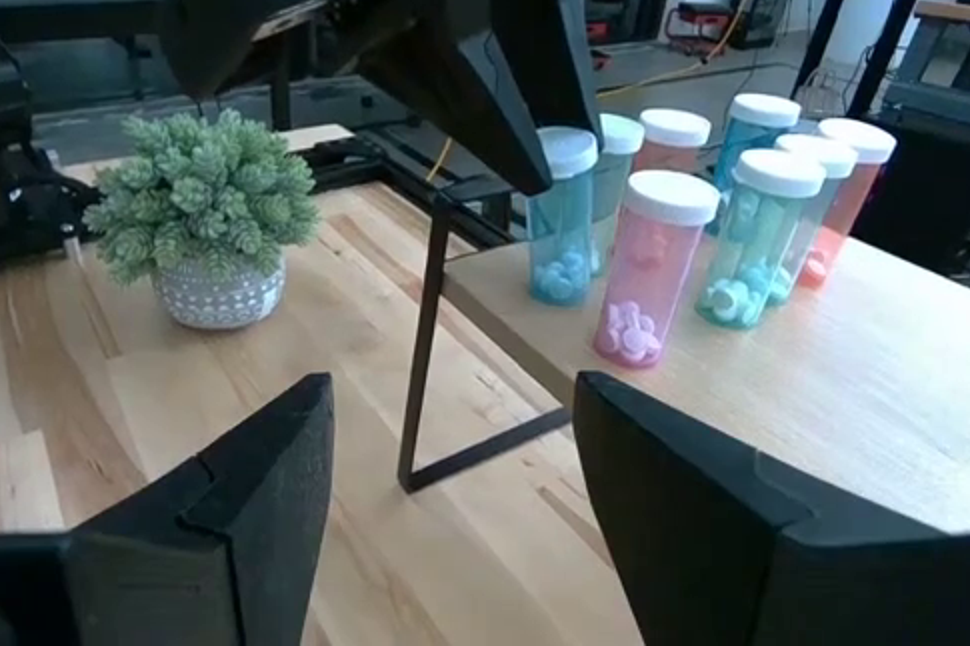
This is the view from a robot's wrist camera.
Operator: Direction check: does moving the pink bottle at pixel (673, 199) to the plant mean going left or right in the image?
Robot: Left
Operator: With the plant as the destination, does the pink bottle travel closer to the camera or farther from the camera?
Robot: Farther
